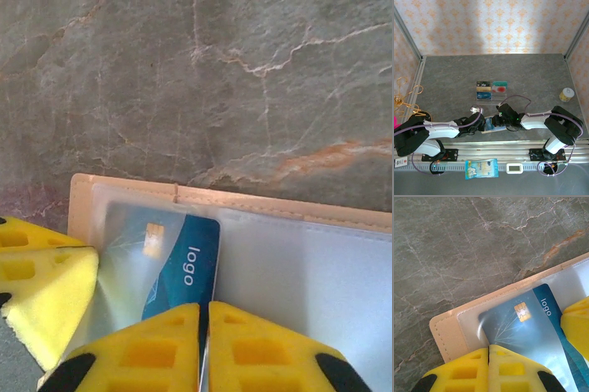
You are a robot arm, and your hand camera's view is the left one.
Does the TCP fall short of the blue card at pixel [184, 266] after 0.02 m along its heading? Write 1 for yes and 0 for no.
0
